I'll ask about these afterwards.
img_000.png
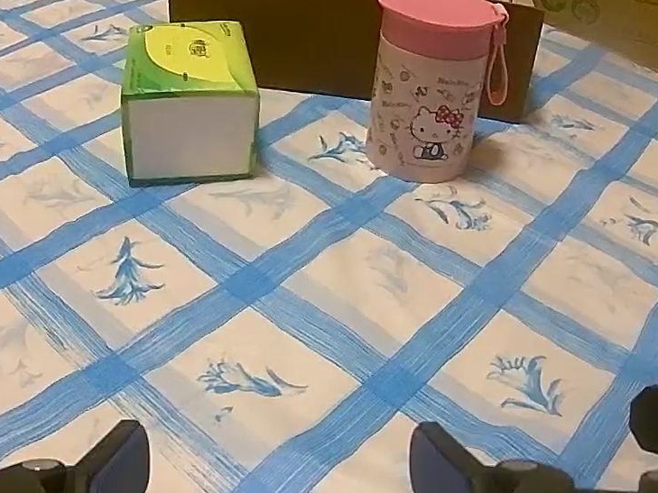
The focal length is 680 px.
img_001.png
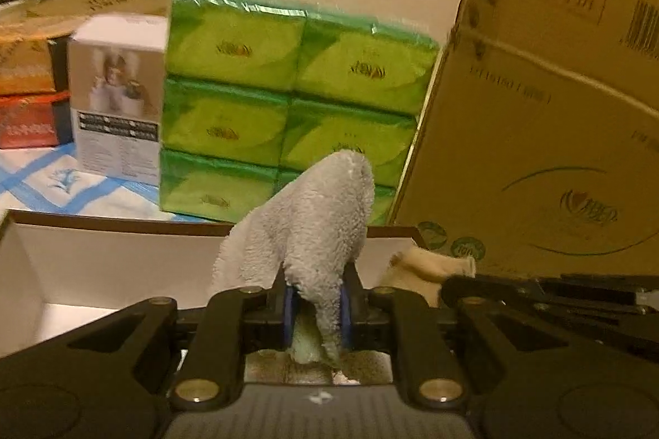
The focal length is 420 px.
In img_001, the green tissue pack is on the left.
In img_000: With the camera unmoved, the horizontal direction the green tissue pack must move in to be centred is right.
